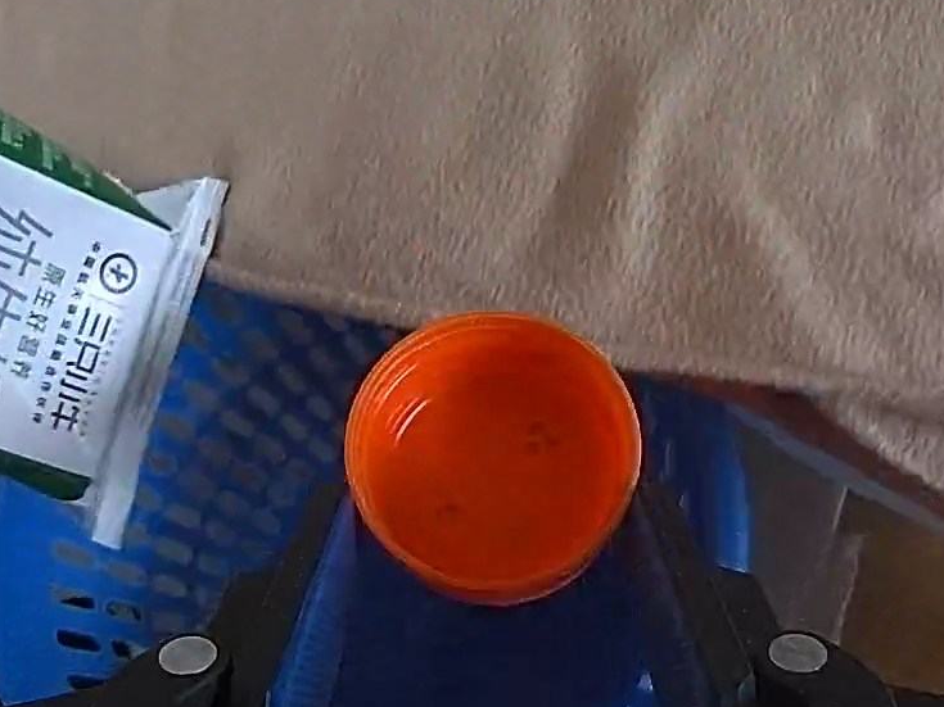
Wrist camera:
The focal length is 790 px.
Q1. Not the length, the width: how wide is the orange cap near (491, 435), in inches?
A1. approximately 1.9 in

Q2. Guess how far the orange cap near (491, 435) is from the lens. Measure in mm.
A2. approximately 136 mm

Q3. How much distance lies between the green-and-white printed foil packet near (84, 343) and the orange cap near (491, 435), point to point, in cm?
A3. approximately 9.0 cm

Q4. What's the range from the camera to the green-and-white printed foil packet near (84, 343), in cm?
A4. approximately 15.3 cm

